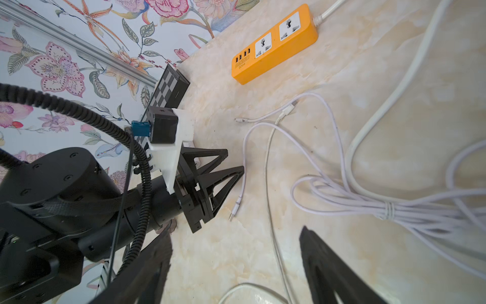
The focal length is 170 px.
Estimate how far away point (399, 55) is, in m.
0.187
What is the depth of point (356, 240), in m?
0.173
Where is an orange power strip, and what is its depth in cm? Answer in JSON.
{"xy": [292, 35], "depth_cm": 26.0}
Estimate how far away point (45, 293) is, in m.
0.156
